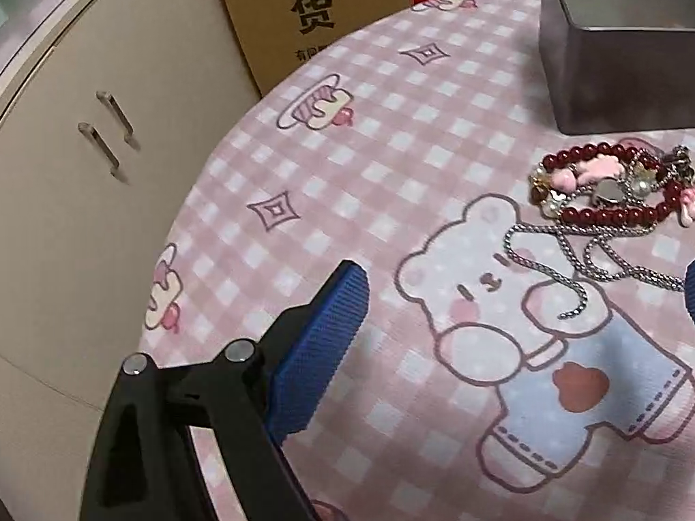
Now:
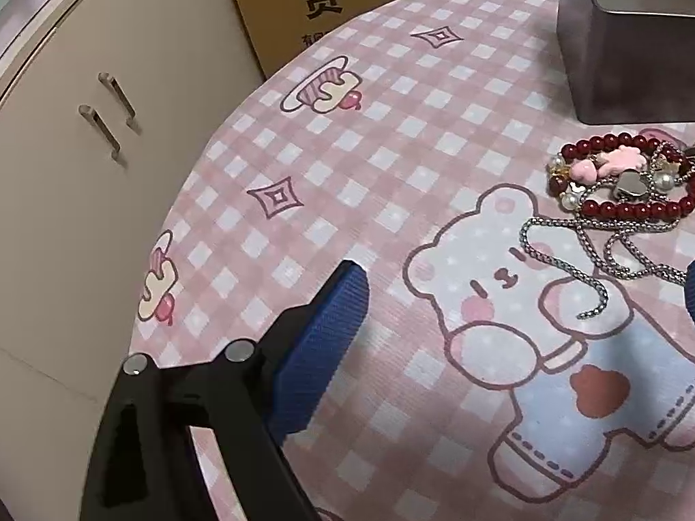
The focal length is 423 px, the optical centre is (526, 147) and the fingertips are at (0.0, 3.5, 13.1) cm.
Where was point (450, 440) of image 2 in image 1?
[441, 434]
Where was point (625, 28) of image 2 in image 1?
[600, 44]
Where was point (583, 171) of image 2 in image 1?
[562, 180]
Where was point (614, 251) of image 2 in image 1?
[593, 255]
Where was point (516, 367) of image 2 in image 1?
[501, 365]
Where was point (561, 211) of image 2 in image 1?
[542, 218]
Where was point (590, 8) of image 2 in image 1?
[566, 26]
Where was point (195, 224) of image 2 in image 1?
[197, 236]
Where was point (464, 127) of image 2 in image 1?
[451, 140]
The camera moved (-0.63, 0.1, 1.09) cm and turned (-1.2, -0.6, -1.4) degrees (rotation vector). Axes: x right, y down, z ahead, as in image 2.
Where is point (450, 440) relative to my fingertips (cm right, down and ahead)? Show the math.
Same point in image 1: (441, 434)
Lens distortion: noticeable, but triangulation still works here
Without the rotation = (441, 434) rotated by (1.2, 0.6, 1.4) degrees = (440, 419)
Parallax in y = 419 − 440 = -21 px
Pixels from centre = 419 − 147 = 272 px
Depth = (focal length × move down − pixels from centre × move ahead) ÷ parallax = (423 × 0.1 − 272 × 1.09) ÷ (-21) = (42.3 − 296.48) ÷ (-21) = -254.18 ÷ (-21) = 12.1 cm
Right of the camera ≈ -2.7 cm
Down from the camera ≈ 10.4 cm
Offset = (right, down, depth) − fingertips = (-2.7, 10.4, 12.1) − (0.0, 3.5, 13.1) = (-2.7, 6.9, -1.0) cm
If I closed now, would that point be between the fingertips? no
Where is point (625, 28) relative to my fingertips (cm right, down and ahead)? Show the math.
Same point in image 1: (600, 44)
Lens distortion: too large to triangulate
Depth by eye ≈ 17.3 cm
Right of the camera ≈ 4.2 cm
Down from the camera ≈ -5.1 cm
Offset = (right, down, depth) − fingertips = (4.2, -5.1, 17.3) − (0.0, 3.5, 13.1) = (4.2, -8.6, 4.2) cm
If I closed now, would that point be between the fingertips? no
